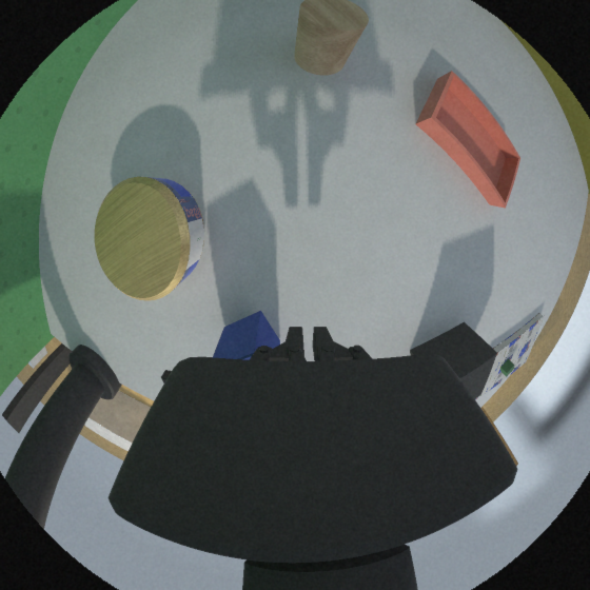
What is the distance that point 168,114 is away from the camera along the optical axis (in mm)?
97

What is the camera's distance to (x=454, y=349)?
170 mm

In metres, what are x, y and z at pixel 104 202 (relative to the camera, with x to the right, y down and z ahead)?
(-0.124, -0.060, 0.091)

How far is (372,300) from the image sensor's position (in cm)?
17.2

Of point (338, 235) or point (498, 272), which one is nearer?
point (338, 235)

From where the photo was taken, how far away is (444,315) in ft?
0.61

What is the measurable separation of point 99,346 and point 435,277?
379mm

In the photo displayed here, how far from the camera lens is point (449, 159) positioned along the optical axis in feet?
0.39

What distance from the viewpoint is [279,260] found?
153 millimetres

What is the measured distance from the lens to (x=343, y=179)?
0.13m

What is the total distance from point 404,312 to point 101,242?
0.826 feet

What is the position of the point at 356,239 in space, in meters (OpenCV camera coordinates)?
(0.045, -0.041, 0.149)

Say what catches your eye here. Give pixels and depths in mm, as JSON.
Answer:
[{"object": "tray", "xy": [471, 138], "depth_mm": 106}, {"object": "block", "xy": [507, 368], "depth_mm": 218}, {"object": "can", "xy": [149, 236], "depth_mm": 105}, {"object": "box", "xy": [463, 355], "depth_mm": 159}, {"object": "book", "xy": [513, 351], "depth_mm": 220}]

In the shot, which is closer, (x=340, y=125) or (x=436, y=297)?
(x=340, y=125)

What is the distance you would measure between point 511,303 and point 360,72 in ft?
1.07

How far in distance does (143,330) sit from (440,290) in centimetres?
29.2

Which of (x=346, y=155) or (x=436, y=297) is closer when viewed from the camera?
(x=346, y=155)

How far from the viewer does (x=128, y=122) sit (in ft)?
0.30
